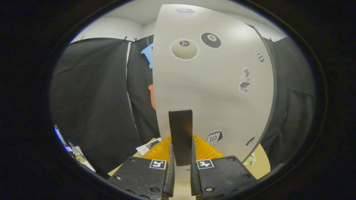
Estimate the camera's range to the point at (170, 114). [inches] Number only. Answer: 4.5
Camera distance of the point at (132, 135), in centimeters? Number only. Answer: 93.3
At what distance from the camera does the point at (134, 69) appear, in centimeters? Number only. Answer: 87.3
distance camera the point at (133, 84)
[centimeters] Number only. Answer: 89.1
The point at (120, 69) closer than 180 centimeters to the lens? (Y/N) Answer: Y
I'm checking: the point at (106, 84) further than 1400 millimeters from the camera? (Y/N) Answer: N
